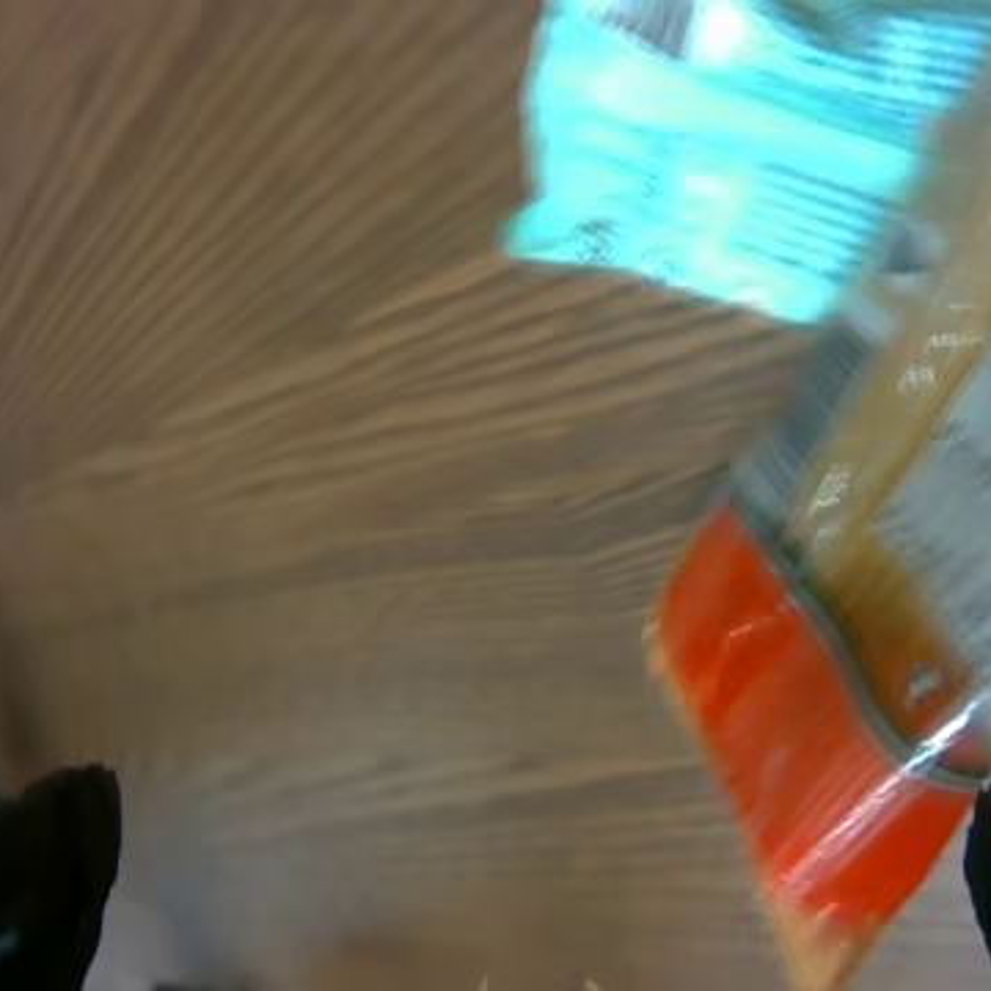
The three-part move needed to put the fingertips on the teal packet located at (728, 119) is 34 millimetres to the right, 65 millimetres up and 109 millimetres forward.
